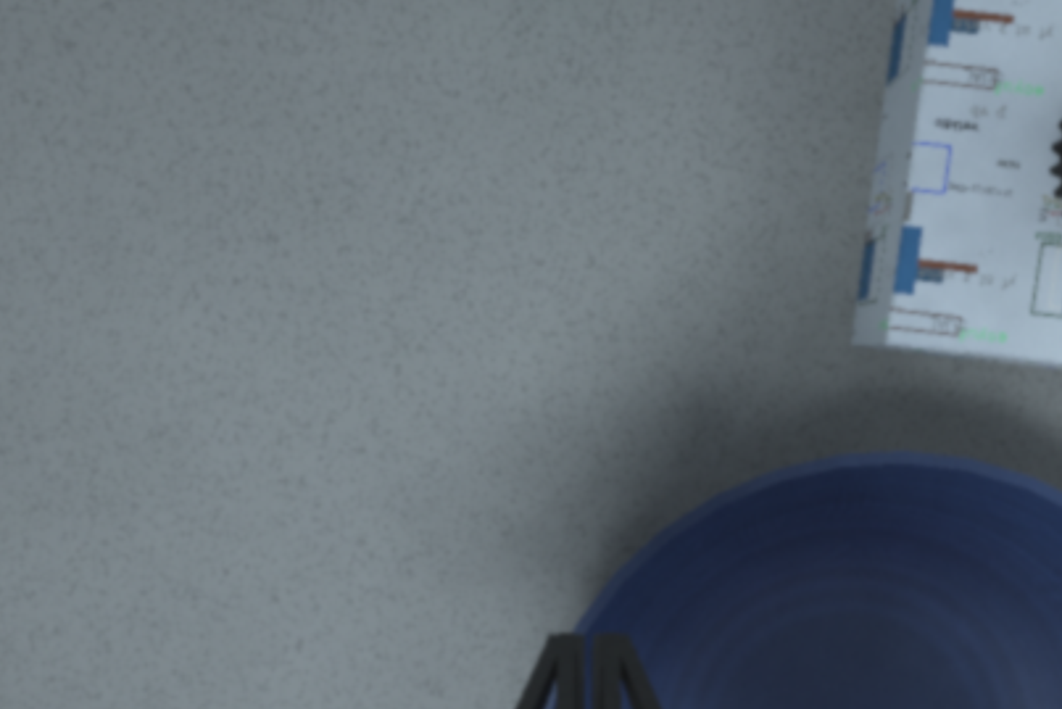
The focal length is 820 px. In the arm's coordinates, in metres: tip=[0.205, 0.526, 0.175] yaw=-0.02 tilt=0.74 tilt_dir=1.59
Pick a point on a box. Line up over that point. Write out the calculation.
Box: pixel (992, 185)
Spot straight below the gripper: (601, 512)
Offset right in the picture ≈ 0.093 m
Offset up in the picture ≈ 0.087 m
Picture right, in the arm's axes = (cos(yaw), sin(yaw)) = (cos(-0.02), sin(-0.02)) = (1.000, -0.020)
Picture up, in the arm's axes = (-sin(yaw), cos(yaw)) = (0.020, 1.000)
Move = offset right × picture right + offset up × picture up = 0.093 × (1.000, -0.020) + 0.087 × (0.020, 1.000) = (0.095, 0.085) m
New position = tip + move = (0.205, 0.526) + (0.095, 0.085) = (0.300, 0.611) m
Distance to move = √(0.095² + 0.085²) = 0.127 m
Already lined up (within 0.02 m)? 0.127 ≥ 0.02, so no
